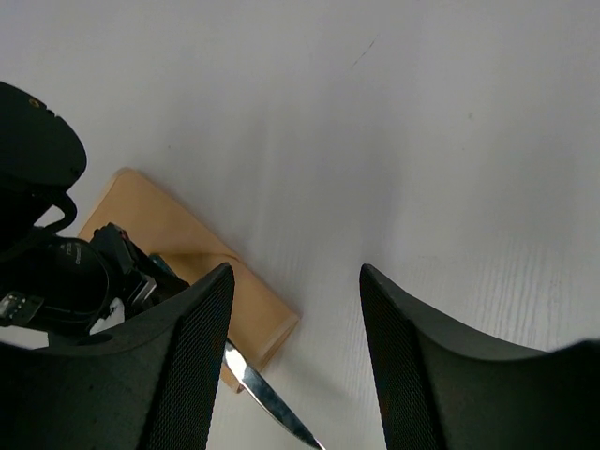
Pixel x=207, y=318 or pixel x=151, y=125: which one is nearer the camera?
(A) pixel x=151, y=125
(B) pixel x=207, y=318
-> B
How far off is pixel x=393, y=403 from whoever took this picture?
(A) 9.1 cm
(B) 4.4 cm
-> A
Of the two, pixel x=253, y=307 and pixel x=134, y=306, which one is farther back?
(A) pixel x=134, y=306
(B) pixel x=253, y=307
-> B
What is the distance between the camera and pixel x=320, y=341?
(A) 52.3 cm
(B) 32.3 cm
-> B
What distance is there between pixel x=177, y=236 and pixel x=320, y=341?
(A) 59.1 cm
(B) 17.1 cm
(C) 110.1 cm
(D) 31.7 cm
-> B
